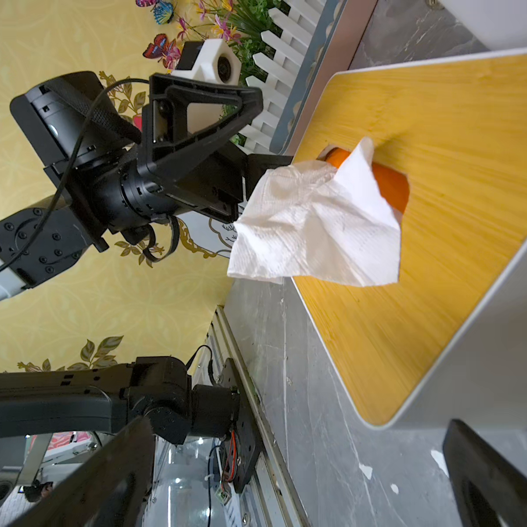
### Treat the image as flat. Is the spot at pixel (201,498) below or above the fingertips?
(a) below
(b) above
a

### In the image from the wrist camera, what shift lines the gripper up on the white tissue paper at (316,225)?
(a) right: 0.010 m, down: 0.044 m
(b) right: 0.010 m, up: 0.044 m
b

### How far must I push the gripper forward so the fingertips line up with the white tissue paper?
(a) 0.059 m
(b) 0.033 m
a

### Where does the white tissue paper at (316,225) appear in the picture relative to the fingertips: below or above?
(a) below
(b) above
b

